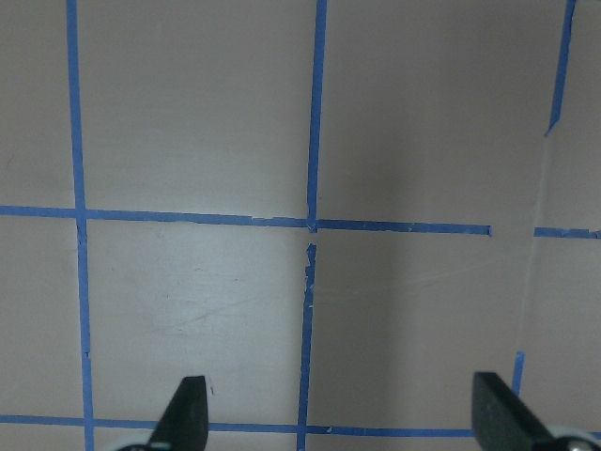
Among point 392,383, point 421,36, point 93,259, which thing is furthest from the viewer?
point 392,383

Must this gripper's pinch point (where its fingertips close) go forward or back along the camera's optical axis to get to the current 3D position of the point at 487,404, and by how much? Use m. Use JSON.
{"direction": "back", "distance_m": 0.028}

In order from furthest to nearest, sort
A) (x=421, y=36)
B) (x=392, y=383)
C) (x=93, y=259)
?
(x=392, y=383) → (x=93, y=259) → (x=421, y=36)

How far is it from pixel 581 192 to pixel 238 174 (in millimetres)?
362

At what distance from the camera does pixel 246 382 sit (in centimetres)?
48.8

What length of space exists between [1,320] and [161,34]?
13.75 inches

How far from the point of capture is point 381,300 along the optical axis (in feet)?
1.560

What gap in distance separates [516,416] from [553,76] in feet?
1.412

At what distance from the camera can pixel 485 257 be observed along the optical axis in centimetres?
47.0

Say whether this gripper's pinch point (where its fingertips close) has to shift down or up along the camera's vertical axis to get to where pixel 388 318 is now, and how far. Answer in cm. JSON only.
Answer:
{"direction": "down", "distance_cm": 4.3}

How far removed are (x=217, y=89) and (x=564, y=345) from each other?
47.0cm

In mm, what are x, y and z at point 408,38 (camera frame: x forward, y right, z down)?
(431, 104, -186)

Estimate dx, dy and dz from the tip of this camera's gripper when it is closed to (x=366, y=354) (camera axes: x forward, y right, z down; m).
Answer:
(0.326, 0.059, 0.085)

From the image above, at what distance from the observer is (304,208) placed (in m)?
0.457

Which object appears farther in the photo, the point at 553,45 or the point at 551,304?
the point at 551,304

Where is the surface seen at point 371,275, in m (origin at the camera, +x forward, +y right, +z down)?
(0.471, 0.074, 0.052)

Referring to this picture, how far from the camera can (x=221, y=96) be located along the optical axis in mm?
436

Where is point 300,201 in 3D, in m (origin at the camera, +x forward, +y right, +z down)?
(0.456, -0.002, -0.027)

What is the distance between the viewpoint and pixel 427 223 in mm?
463

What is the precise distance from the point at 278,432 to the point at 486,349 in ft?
0.834

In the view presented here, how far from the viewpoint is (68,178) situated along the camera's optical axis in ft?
1.466

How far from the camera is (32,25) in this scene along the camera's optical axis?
0.421 metres

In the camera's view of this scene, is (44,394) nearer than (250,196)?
No

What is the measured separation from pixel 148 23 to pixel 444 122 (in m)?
0.309

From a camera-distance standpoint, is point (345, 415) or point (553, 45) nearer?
point (553, 45)

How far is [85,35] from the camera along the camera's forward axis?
1.390 ft

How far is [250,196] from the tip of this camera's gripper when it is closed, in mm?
314
